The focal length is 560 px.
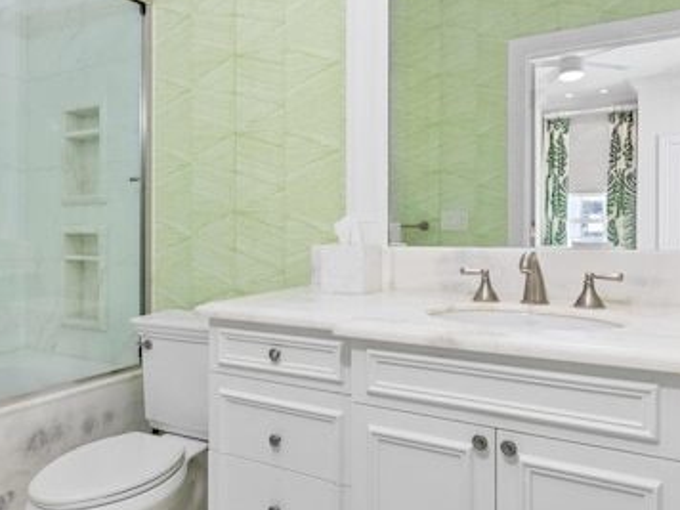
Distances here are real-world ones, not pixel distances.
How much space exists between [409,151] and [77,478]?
4.28 ft

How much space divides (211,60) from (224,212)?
583mm

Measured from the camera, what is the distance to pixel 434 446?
1.09 m

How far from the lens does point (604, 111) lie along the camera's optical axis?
1461 millimetres

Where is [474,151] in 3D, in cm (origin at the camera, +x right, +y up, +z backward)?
(38, 30, -163)

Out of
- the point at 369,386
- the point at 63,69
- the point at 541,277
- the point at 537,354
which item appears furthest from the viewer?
the point at 63,69

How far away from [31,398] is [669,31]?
209cm

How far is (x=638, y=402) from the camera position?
924mm

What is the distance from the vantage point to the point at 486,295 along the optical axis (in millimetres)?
1487

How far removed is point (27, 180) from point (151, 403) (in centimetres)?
96

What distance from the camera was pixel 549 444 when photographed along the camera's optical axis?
39.2 inches

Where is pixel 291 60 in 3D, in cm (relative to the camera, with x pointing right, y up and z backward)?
(-17, 67, -188)

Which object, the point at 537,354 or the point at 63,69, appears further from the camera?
the point at 63,69

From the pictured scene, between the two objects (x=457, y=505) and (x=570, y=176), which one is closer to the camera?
(x=457, y=505)

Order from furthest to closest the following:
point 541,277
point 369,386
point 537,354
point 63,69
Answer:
point 63,69 > point 541,277 > point 369,386 > point 537,354

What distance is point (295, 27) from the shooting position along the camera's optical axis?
1.87 m

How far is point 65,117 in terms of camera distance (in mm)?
2091

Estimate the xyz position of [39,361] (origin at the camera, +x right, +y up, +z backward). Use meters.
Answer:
(-1.08, -0.38, -1.96)

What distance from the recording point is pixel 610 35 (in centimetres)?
145

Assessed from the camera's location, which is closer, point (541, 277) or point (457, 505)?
point (457, 505)

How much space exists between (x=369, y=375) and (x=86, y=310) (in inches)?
55.9

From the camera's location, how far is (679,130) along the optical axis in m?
1.37

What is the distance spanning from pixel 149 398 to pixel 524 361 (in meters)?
1.34
